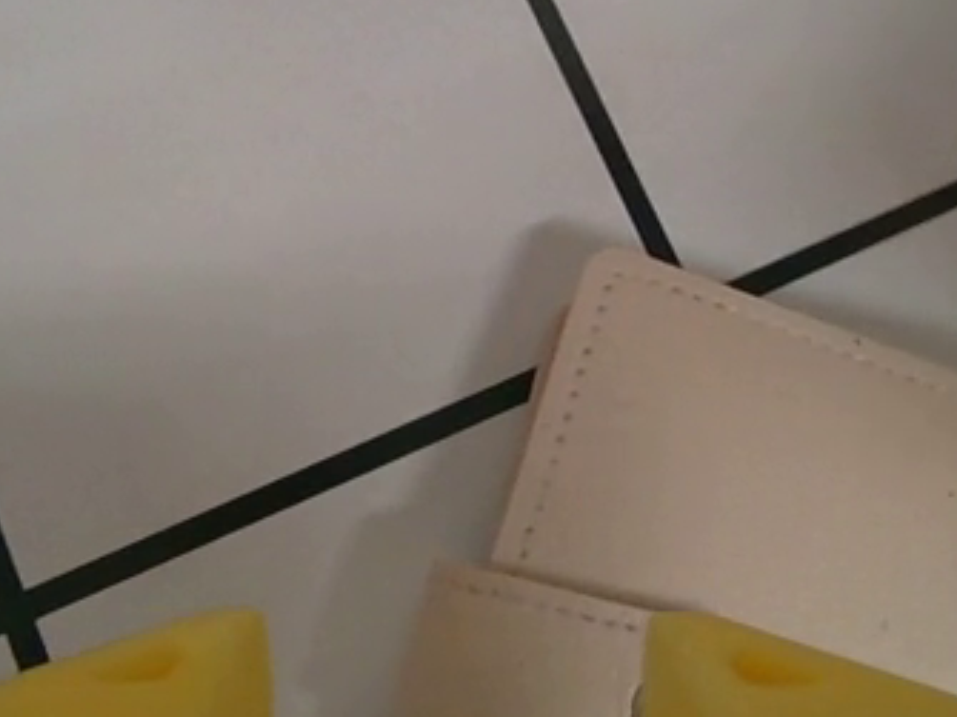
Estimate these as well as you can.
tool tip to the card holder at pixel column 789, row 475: 0.07 metres
